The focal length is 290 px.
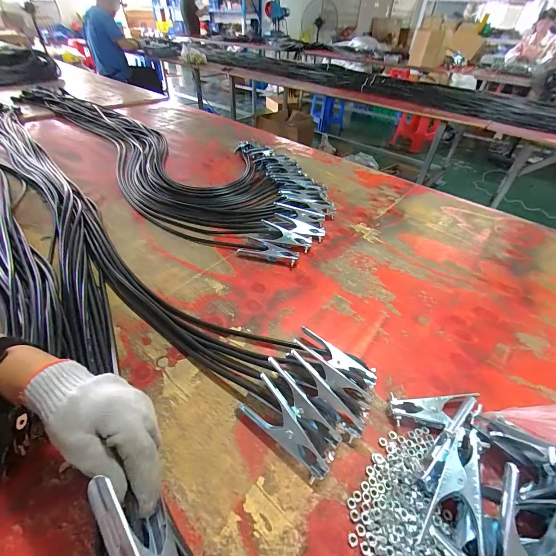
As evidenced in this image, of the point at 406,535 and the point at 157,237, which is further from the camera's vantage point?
the point at 157,237

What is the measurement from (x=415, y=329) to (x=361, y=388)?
0.610ft

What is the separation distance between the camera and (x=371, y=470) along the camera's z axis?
0.35 meters

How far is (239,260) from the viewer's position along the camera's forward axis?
25.66 inches

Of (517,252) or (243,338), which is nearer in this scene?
(243,338)

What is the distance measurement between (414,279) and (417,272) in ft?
0.09

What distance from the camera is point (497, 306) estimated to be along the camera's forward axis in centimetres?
58.0

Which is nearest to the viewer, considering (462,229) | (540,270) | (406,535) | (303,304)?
(406,535)

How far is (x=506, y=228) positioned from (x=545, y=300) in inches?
11.72

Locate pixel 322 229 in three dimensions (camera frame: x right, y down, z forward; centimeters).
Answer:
(11.1, -12.2, 71.9)

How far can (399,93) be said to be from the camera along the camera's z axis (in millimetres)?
2255

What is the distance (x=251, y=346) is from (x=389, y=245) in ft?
1.48

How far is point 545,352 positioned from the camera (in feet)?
1.65

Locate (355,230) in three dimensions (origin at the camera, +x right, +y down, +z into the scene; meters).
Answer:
(0.208, -0.127, 0.768)

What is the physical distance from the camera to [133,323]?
0.51 m

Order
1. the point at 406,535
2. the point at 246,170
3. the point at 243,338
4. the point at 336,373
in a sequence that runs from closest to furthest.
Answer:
the point at 406,535, the point at 336,373, the point at 243,338, the point at 246,170

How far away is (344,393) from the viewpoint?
40.2 cm

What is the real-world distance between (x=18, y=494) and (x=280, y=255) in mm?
533

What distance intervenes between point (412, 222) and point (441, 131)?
171.6cm

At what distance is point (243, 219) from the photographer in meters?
0.76

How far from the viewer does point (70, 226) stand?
2.240 feet

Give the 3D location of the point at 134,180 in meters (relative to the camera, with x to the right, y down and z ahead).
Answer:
(-0.454, -0.308, 0.894)

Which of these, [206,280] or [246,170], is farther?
[246,170]
